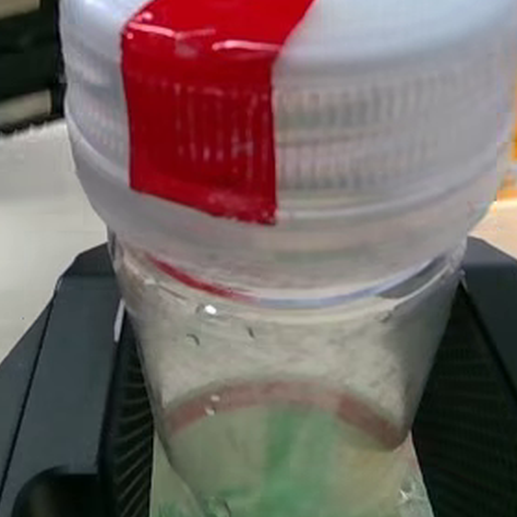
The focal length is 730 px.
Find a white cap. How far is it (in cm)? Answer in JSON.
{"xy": [372, 146], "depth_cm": 5.4}
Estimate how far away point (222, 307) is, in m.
0.07
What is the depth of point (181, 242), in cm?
6.1
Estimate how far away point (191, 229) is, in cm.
5.9
